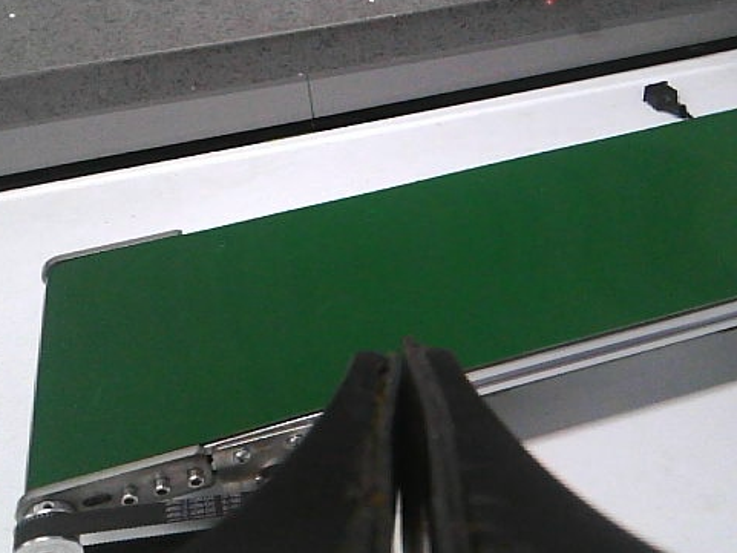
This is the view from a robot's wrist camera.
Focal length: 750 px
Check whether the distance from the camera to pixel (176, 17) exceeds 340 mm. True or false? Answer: true
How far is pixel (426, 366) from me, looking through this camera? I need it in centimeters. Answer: 11 cm
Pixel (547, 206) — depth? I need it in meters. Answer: 0.44 m
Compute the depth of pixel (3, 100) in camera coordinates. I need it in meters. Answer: 0.57 m
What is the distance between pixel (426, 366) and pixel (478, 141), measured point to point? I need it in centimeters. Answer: 52 cm
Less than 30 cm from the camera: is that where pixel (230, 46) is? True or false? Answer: false
